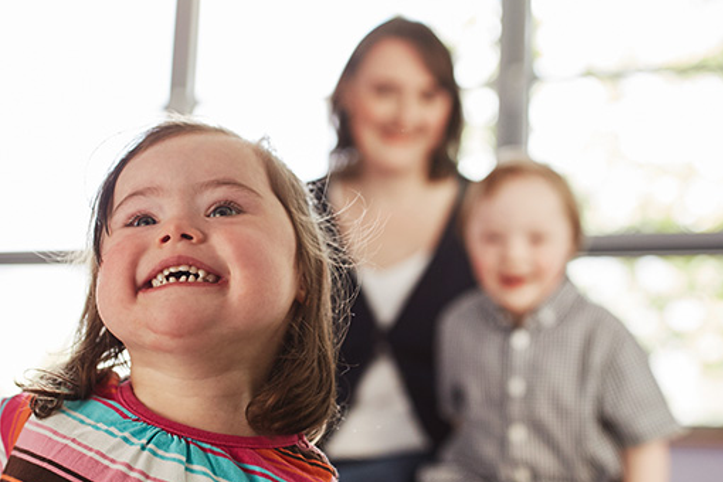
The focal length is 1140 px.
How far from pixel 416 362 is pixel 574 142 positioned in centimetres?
187

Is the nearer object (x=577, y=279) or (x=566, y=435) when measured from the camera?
(x=566, y=435)

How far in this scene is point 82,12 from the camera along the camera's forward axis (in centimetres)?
272

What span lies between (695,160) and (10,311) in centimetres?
172

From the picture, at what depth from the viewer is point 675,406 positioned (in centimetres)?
282

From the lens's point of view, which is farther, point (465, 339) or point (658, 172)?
point (658, 172)

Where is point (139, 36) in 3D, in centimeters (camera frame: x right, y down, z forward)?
(-51, -47, 262)

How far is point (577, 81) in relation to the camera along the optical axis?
10.1 ft

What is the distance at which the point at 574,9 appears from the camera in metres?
3.15

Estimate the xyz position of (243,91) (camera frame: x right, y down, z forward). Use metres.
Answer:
(-0.21, -0.26, 1.99)

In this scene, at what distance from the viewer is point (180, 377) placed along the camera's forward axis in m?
0.55

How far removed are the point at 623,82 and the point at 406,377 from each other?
1.94 m

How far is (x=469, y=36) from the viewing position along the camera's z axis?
3163 millimetres

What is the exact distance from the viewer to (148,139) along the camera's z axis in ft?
1.95

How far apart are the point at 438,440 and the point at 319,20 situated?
162cm

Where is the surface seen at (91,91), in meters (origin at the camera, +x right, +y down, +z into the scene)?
(-0.51, -0.28, 2.13)

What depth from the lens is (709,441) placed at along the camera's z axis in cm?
275

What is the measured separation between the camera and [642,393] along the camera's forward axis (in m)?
1.17

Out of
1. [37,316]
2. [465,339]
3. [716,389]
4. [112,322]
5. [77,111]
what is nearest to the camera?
[112,322]

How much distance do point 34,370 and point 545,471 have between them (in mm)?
701

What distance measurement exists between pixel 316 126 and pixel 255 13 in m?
1.70

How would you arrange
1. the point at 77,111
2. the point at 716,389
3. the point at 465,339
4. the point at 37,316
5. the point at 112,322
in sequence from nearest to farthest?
the point at 112,322 < the point at 77,111 < the point at 465,339 < the point at 37,316 < the point at 716,389

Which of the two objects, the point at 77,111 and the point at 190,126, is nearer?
the point at 190,126
